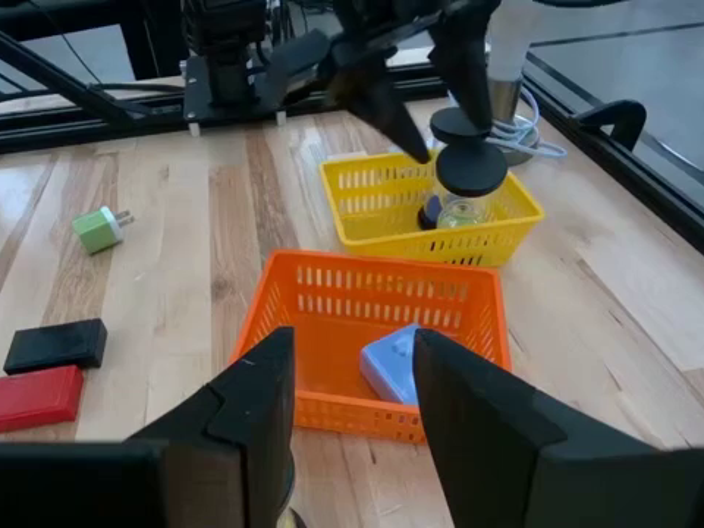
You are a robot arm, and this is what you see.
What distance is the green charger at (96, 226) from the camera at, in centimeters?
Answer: ~42 centimeters
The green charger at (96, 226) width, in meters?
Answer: ~0.03 meters
